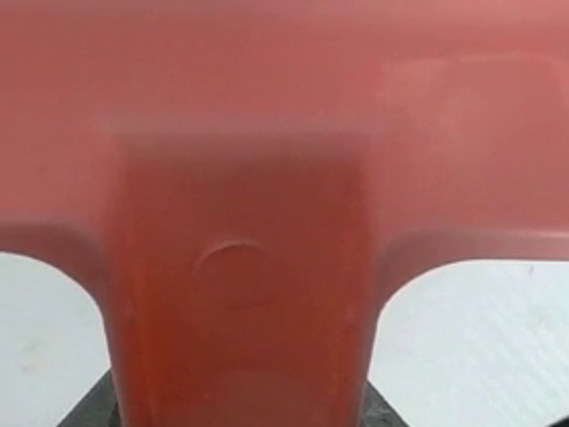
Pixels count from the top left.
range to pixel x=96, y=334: 12.4 inches
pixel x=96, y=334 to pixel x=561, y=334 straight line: 6.4 inches
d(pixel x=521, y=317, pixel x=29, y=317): 6.8 inches
